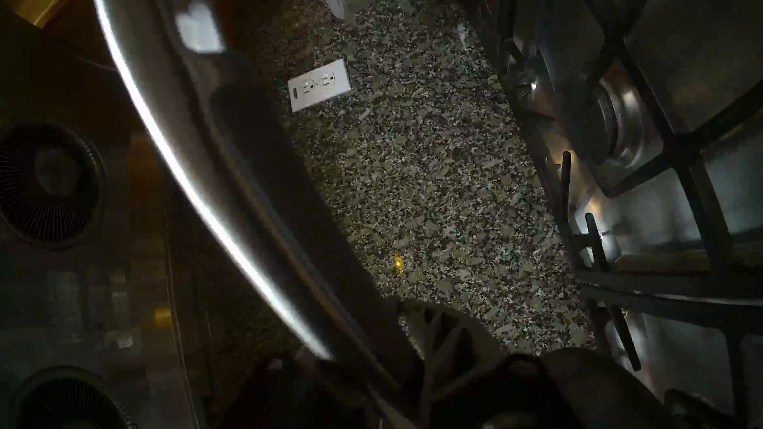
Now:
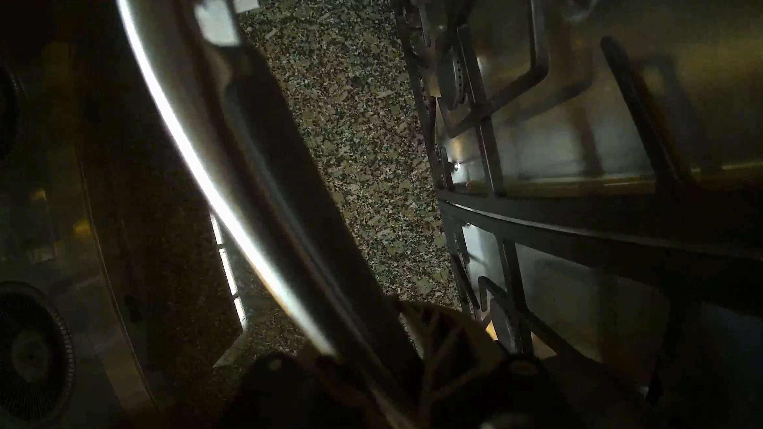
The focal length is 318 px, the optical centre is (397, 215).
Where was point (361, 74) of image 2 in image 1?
[463, 145]
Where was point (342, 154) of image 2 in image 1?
[447, 235]
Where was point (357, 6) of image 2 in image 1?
[451, 76]
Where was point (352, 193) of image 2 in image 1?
[462, 280]
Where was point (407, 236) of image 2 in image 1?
[535, 333]
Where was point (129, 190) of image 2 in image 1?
[217, 279]
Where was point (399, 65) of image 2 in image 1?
[505, 130]
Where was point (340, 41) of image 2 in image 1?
[436, 114]
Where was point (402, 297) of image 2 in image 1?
hidden
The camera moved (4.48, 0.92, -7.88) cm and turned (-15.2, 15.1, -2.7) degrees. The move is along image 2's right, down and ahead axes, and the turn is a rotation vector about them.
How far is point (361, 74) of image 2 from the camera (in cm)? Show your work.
Match in image 1: (463, 145)
Lens distortion: small
With the camera's turn undone = (463, 145) rotated by (15.2, -15.1, 2.7) degrees = (386, 53)
Shift in x = 386 − 361 = 25 px
Pixels from centre = 386 − 397 = -11 px
Depth = (focal length × move right − pixels from centre × move ahead) ÷ shift = (318 × 4.48 − (-11) × (-7.88)) ÷ 25 = (1424.64 − 86.68) ÷ 25 = 1337.96 ÷ 25 = 53.5 cm
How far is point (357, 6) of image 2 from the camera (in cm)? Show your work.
Match in image 1: (451, 76)
Lens distortion: too large to triangulate
Estimated depth ≈ 51.4 cm
